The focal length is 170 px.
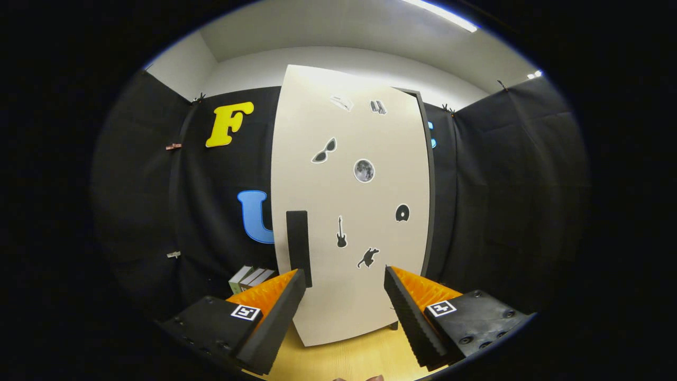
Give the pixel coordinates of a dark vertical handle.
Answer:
[298,247]

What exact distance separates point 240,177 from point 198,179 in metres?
0.295

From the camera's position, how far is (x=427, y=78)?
1.134 meters

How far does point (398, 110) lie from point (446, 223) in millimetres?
1067

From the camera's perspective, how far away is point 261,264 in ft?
2.573

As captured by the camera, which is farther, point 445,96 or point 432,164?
point 445,96

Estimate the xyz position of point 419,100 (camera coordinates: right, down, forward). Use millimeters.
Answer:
(228, -329, 398)

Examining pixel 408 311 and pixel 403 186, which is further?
pixel 403 186

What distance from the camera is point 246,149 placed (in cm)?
81.0

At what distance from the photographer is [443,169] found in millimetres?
1087

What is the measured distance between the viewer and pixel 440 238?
1.101 meters

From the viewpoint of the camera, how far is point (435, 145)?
1.070 meters

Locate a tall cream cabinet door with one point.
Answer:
(349, 211)

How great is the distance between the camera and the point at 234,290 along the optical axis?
45.7 cm

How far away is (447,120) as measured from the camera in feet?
3.586

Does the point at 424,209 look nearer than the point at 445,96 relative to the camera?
Yes

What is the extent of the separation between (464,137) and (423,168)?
105.5 centimetres

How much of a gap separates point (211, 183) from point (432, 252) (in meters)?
1.537

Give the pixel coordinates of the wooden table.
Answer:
[349, 360]

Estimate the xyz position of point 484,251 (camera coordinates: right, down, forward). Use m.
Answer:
(0.964, 0.421, 0.820)
